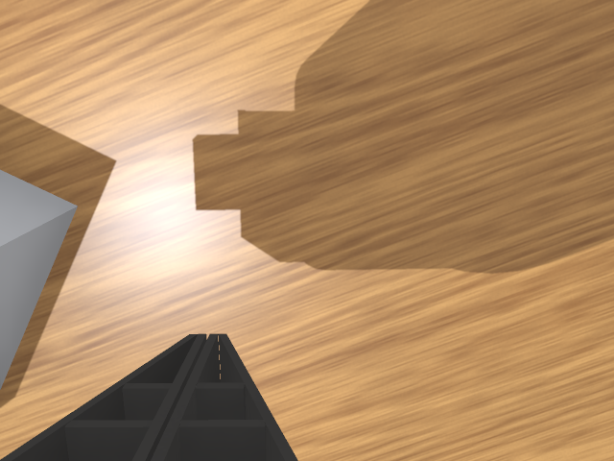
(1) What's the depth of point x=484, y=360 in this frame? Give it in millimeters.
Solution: Point x=484, y=360 sits about 177 millimeters away.
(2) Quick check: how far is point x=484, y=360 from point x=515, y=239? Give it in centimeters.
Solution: They're about 4.0 centimeters apart.
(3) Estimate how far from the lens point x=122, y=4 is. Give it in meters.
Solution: The depth is 0.149 meters.
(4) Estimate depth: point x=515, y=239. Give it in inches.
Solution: 6.6 inches from the camera.
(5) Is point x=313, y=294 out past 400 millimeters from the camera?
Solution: No
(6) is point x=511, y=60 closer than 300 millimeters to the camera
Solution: Yes
